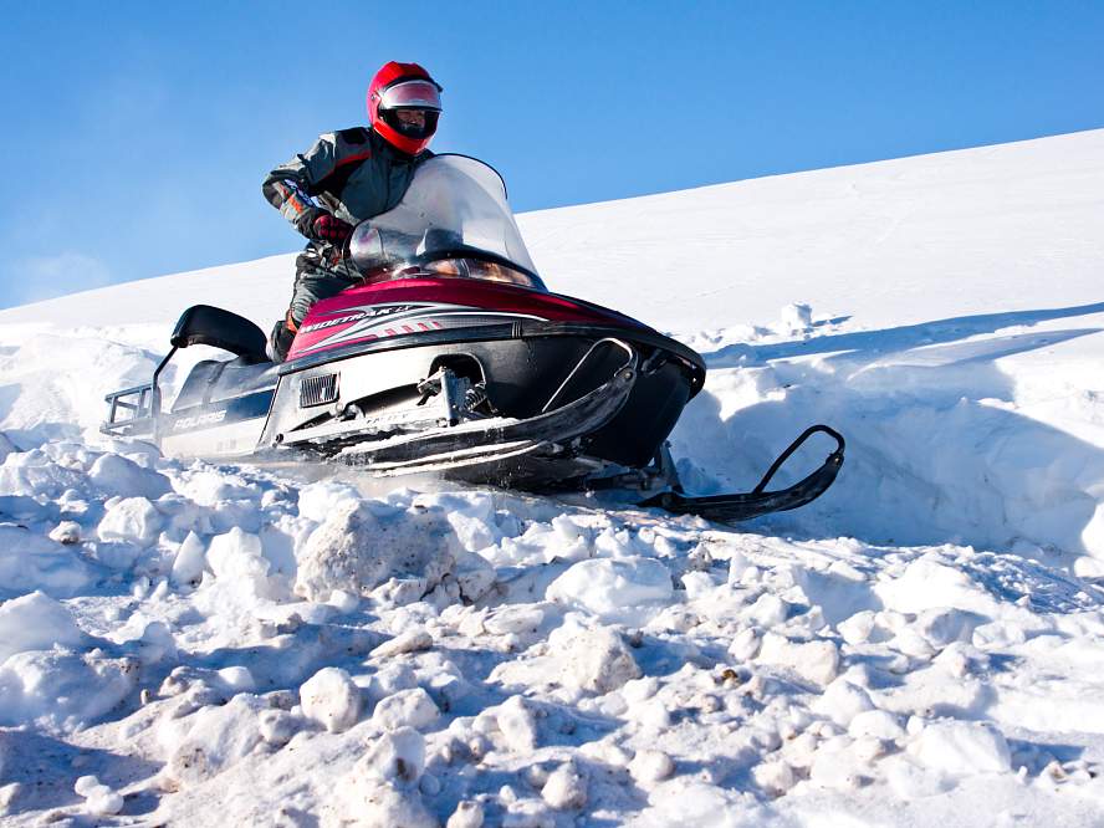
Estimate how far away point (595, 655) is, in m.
2.29
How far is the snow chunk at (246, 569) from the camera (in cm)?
296.7
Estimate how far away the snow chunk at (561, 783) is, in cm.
180.4
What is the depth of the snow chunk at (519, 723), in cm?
201.8
